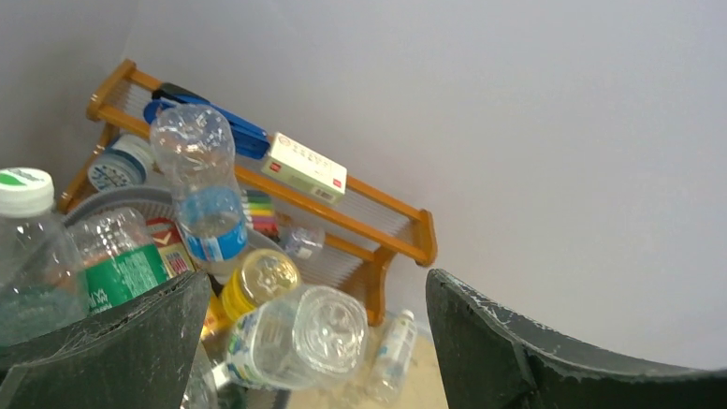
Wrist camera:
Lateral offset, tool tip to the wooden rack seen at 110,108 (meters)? 0.248 meters left
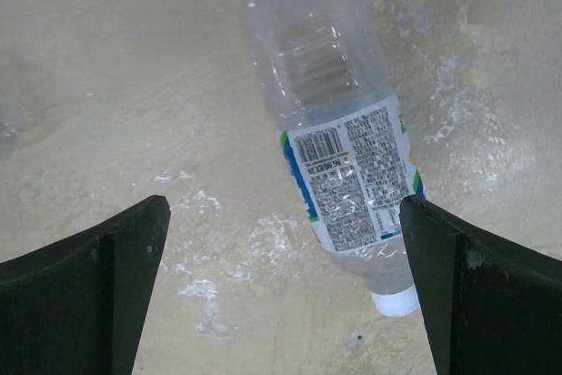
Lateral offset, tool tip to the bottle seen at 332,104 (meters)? 0.023 meters right
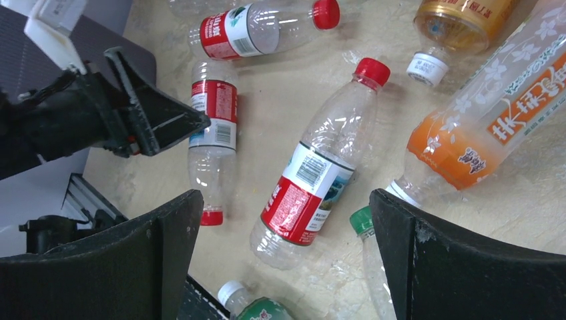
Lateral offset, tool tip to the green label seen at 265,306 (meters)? 0.022 meters left
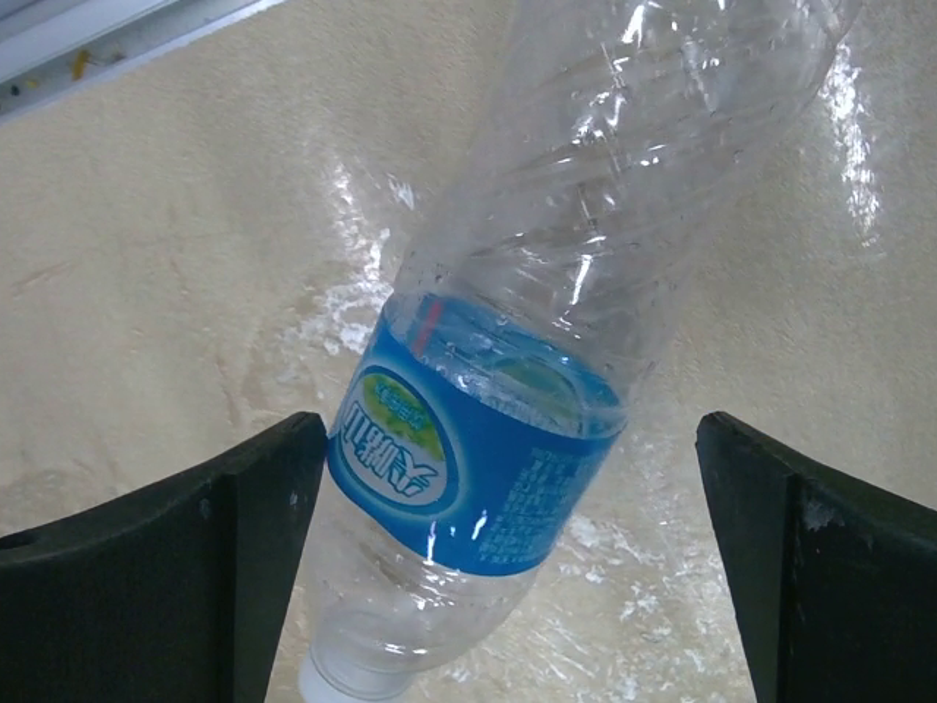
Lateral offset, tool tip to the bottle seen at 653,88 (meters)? 0.035 meters right
